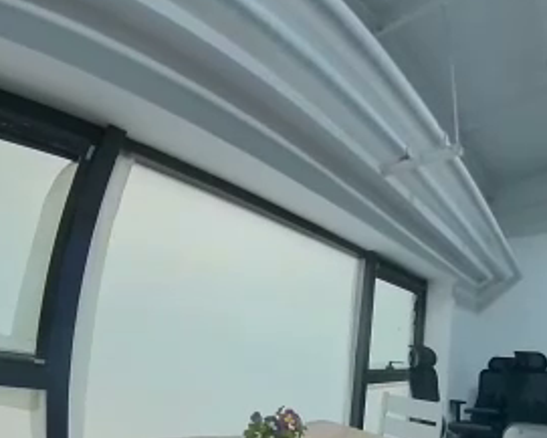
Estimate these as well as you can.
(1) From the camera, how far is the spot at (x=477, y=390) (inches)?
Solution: 90.0 inches.
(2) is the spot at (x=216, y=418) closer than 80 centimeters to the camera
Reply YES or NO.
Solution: NO.
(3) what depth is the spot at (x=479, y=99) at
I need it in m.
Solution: 2.354 meters.
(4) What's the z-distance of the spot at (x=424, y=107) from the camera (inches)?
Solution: 44.3 inches.
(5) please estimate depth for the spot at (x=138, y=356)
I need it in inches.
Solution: 43.6 inches.
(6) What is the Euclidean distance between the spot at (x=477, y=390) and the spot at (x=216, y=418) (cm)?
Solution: 271.7 centimeters.
